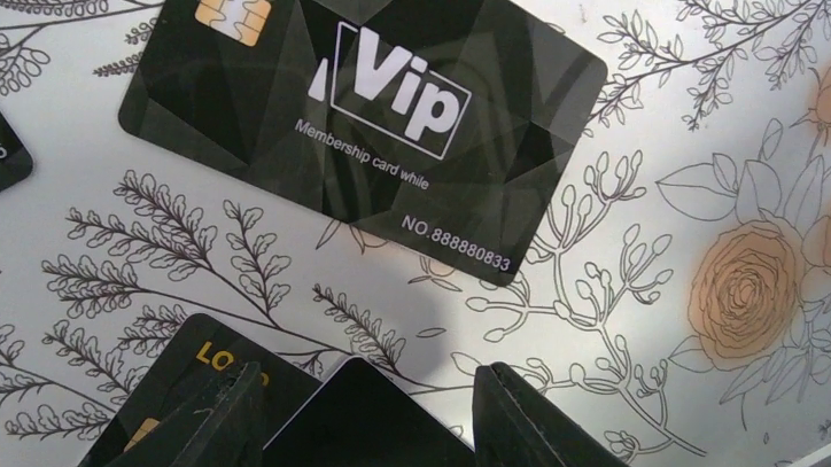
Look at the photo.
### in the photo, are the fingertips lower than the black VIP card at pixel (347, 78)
Yep.

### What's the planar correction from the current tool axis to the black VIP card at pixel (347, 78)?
Left by 0.5 cm, then up by 5.4 cm.

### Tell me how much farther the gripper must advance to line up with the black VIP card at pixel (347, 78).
~2.3 cm.

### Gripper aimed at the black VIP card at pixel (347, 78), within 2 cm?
Nope.

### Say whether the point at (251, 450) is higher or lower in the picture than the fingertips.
Lower.

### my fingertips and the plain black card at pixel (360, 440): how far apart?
~1.9 cm.

